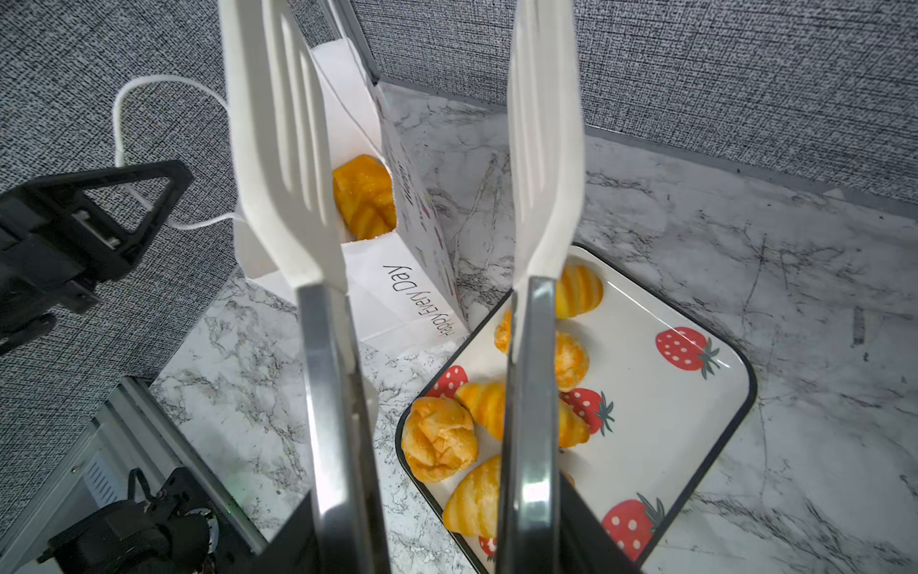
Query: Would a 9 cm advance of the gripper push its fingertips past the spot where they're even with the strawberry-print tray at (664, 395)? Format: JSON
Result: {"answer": false}
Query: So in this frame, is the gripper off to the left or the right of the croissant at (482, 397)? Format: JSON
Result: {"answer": "left"}
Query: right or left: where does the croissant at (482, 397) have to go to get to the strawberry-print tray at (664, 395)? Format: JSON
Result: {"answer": "right"}
